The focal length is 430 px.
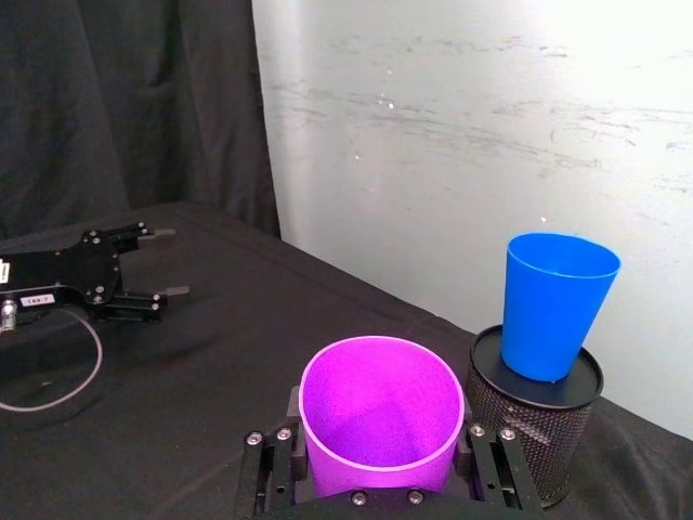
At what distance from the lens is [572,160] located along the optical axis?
2.026ft

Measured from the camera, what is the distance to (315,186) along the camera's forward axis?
1.045 metres

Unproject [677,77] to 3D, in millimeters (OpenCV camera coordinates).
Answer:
(397, -219, 506)

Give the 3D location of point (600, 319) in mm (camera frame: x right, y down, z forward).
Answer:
(399, 91, 663)

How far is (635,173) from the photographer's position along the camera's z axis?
568mm

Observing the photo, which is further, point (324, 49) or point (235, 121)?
point (235, 121)

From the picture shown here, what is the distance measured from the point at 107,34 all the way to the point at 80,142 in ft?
0.621

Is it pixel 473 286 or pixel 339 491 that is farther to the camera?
pixel 473 286

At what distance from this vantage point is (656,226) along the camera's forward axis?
56.9cm

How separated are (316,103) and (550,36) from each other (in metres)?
0.506

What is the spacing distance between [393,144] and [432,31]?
0.208m

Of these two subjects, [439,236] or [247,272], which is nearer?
[247,272]

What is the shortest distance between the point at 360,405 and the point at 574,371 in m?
0.192

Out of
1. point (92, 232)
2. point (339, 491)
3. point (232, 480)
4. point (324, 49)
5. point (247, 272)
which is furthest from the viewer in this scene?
point (324, 49)

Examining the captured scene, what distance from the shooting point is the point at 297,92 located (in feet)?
3.215

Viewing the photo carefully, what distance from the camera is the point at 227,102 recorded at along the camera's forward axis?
0.926 m

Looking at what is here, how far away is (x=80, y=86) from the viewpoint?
70.9 cm

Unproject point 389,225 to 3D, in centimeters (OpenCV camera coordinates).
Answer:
(9.4, -7.5, 91.7)

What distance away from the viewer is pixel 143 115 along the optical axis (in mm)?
799

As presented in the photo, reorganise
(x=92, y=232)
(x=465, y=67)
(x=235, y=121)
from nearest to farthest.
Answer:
(x=92, y=232) < (x=465, y=67) < (x=235, y=121)

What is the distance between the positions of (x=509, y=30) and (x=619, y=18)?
14.3 centimetres

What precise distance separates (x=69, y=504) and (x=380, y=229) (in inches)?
28.99

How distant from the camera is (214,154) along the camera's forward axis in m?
0.962
